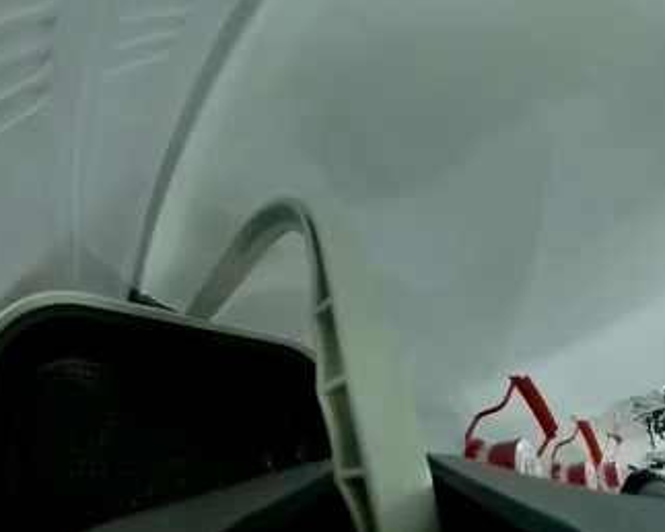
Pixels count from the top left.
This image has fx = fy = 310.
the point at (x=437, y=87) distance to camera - 20.6 centimeters
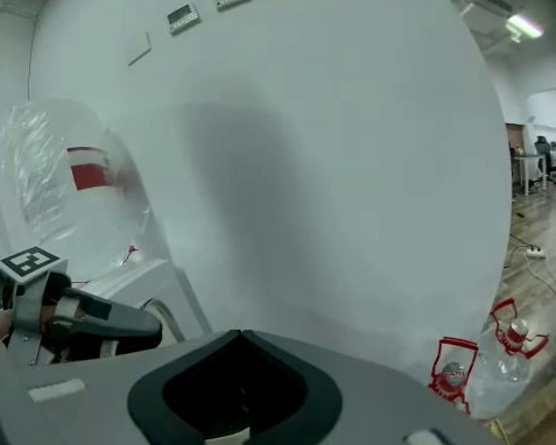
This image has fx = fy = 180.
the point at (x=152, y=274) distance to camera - 32.4 centimeters
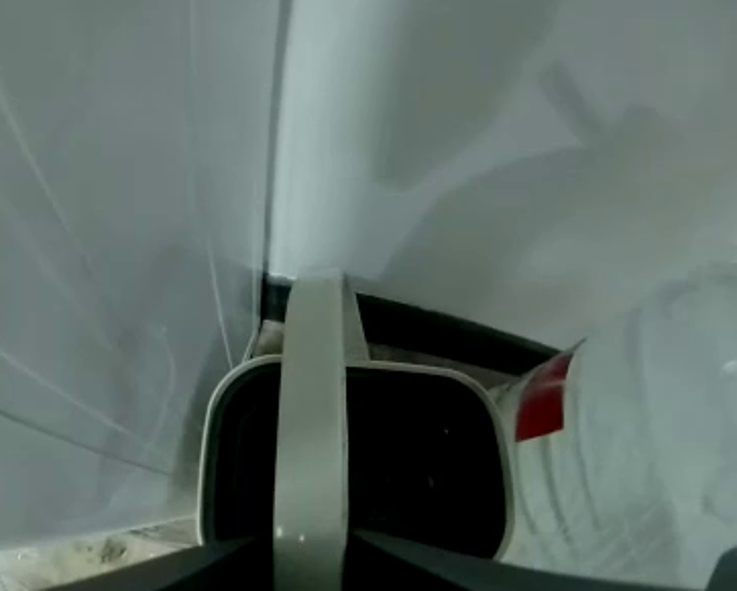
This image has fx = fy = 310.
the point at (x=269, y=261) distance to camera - 35.9 centimeters
